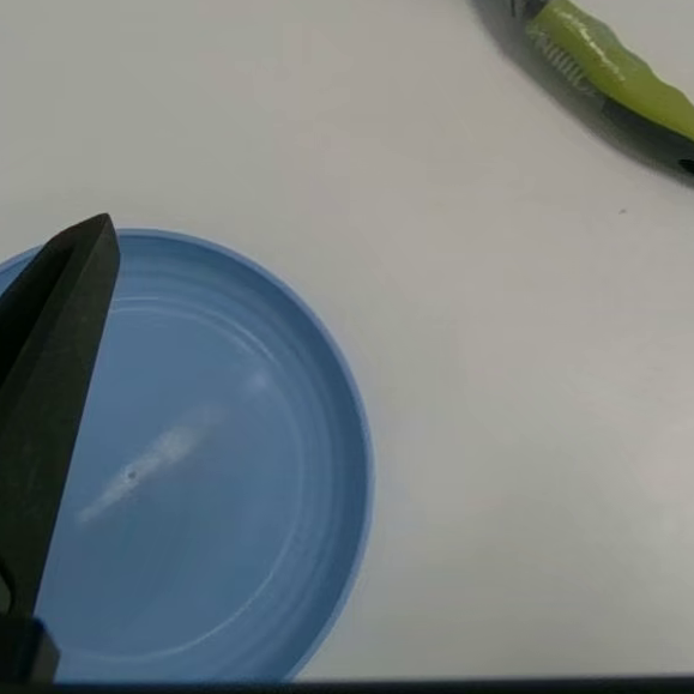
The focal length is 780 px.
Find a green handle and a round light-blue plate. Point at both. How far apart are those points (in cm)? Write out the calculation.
Green handle: at (645, 104), depth ≈ 33.7 cm
Round light-blue plate: at (209, 539), depth ≈ 31.2 cm
Gap in the image plane ≈ 26.0 cm
Depth gap = 33.7 − 31.2 = 2.5 cm
Total distance = √(gap in the image plane² + depth gap²) = √(26.0² + 2.5²) = 26.1 cm
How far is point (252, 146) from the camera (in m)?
0.362
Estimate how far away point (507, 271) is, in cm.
34.5
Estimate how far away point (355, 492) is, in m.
0.302
